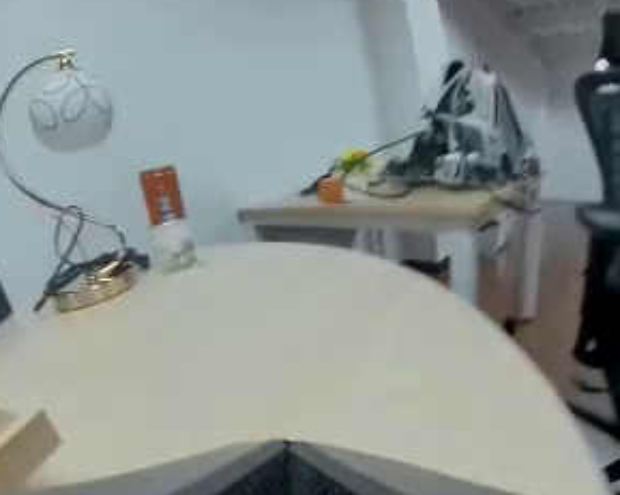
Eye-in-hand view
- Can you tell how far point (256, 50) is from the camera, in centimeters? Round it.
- 147 centimeters.
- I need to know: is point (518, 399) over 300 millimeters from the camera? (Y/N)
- N
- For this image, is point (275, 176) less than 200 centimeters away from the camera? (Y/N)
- Y
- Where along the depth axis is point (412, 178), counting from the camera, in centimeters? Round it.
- 96 centimeters.
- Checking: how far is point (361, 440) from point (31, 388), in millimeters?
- Just about 303 millimeters.
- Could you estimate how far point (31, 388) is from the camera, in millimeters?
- About 225 millimeters.
